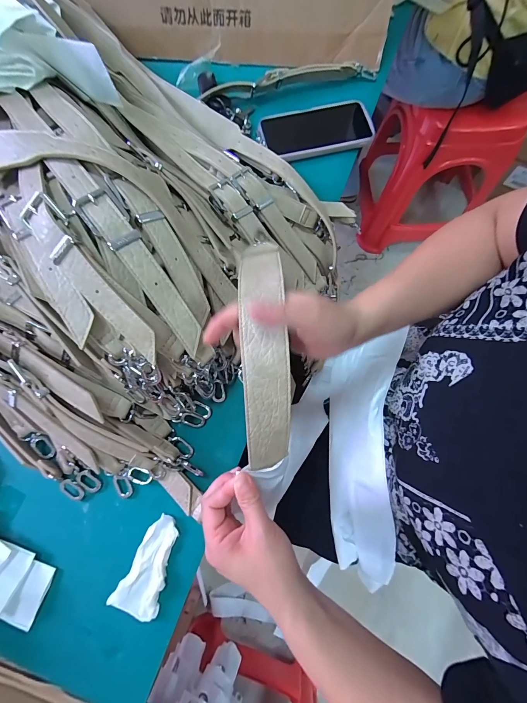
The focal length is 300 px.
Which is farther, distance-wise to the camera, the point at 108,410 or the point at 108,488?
the point at 108,488

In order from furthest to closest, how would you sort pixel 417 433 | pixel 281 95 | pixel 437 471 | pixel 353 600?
pixel 353 600 → pixel 281 95 → pixel 417 433 → pixel 437 471

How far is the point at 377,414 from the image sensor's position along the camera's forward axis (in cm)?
39.9

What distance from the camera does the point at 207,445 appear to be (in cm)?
35.5

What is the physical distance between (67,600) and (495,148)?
1291 millimetres

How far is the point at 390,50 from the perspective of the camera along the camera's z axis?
51.5cm

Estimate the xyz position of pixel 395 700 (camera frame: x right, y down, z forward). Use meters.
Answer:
(0.113, 0.299, 0.253)

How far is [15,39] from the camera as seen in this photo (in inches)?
14.36

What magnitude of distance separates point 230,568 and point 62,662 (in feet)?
0.771

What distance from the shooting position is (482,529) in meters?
0.192

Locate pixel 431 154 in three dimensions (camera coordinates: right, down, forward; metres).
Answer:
(0.475, -0.557, 0.838)

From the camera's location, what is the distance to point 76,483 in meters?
0.339

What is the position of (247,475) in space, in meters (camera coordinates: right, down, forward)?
(-0.015, 0.115, 0.275)

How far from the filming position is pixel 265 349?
244mm

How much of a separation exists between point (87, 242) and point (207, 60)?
1.566 feet

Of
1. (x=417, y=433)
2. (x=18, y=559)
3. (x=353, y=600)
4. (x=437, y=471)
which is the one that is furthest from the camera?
(x=353, y=600)

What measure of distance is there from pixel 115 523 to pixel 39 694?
16.2 cm

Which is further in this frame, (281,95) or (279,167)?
(281,95)

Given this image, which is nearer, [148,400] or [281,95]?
[148,400]

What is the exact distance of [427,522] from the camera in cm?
22.8

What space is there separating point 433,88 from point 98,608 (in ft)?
3.866

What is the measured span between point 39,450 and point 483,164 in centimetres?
124.2

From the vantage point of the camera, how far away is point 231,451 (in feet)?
1.158
